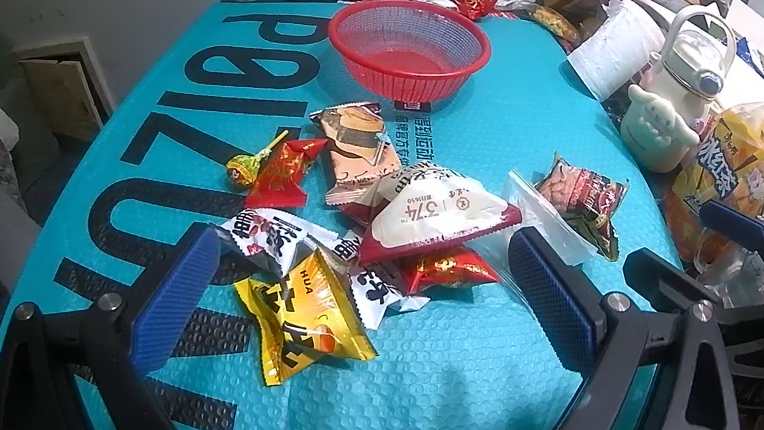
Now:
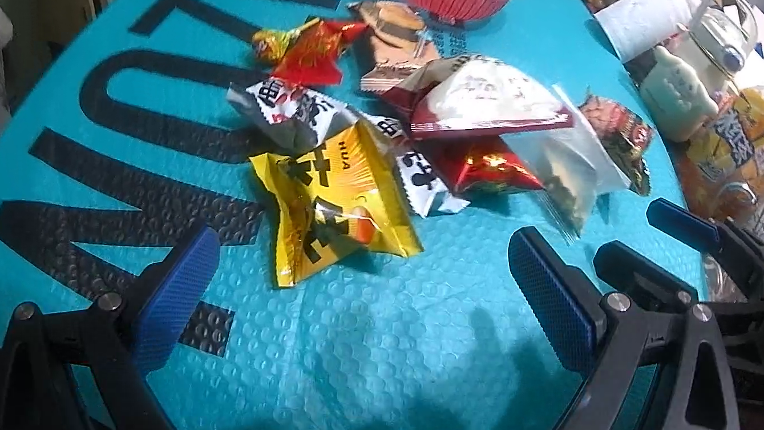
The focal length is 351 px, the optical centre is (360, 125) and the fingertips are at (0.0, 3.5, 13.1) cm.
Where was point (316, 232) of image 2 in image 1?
[288, 347]
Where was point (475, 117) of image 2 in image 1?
[419, 236]
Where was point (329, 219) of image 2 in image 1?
[296, 338]
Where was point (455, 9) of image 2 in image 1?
[417, 96]
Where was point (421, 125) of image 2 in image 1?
[368, 251]
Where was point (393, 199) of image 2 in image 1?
[351, 315]
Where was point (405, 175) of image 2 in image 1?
[360, 294]
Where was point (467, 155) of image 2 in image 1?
[418, 263]
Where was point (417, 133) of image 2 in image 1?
[366, 258]
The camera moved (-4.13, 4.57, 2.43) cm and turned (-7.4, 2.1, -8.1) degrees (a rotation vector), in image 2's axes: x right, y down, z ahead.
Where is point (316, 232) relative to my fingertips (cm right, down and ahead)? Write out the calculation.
Match in image 1: (288, 347)
Lens distortion: too large to triangulate
Depth by eye: about 15.0 cm
Right of the camera = (x - centre x) * depth / focal length = (316 - 360) * 15.0 / 351 = -1.9 cm
Down from the camera = (y - centre y) * depth / focal length = (232 - 125) * 15.0 / 351 = 4.6 cm
From the fingertips = (right, down, depth) - fingertips = (-1.9, 4.6, 15.0) - (0.0, 3.5, 13.1) = (-1.9, 1.1, 1.9) cm
Between the fingers? no
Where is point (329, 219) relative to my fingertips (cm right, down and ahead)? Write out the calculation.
Match in image 1: (296, 338)
Lens distortion: too large to triangulate
Depth by eye: about 14.7 cm
Right of the camera = (x - centre x) * depth / focal length = (329 - 360) * 14.7 / 351 = -1.3 cm
Down from the camera = (y - centre y) * depth / focal length = (219 - 125) * 14.7 / 351 = 3.9 cm
From the fingertips = (right, down, depth) - fingertips = (-1.3, 3.9, 14.7) - (0.0, 3.5, 13.1) = (-1.3, 0.4, 1.6) cm
Between the fingers? maybe
